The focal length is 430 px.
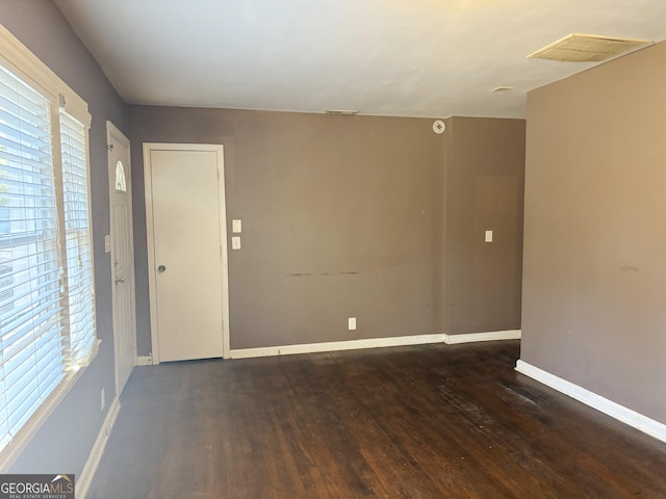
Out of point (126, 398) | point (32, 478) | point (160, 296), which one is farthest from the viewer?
point (160, 296)

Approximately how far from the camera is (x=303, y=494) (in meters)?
2.21

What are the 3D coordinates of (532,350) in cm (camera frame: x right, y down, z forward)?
(175, 89, 376)

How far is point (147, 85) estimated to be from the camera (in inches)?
133

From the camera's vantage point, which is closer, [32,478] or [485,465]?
[32,478]

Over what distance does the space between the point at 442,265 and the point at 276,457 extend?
9.67 ft

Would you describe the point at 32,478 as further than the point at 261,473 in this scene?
No

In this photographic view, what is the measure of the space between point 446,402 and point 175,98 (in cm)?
341

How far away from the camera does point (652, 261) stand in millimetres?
2762

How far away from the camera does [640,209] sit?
283 cm

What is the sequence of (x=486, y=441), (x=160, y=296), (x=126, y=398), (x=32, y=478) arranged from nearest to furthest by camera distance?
1. (x=32, y=478)
2. (x=486, y=441)
3. (x=126, y=398)
4. (x=160, y=296)

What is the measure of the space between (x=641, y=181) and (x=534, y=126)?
1.09 meters

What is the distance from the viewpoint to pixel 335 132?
4453 millimetres

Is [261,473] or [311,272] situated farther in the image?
[311,272]

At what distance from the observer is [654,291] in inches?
108

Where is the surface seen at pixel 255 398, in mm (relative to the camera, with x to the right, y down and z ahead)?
(-611, 1178, 3373)

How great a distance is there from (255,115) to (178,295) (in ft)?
6.33

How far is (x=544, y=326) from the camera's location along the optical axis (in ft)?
11.9

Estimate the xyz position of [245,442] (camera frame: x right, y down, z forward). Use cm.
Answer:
(-56, 123, 273)

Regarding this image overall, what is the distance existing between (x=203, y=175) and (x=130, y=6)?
2136 mm

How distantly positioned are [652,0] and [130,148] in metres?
3.94

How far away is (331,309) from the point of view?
456cm

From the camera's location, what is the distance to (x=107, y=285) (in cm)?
296
